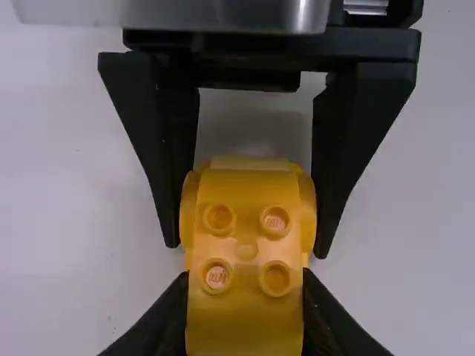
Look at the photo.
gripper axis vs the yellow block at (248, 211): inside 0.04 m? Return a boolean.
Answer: True
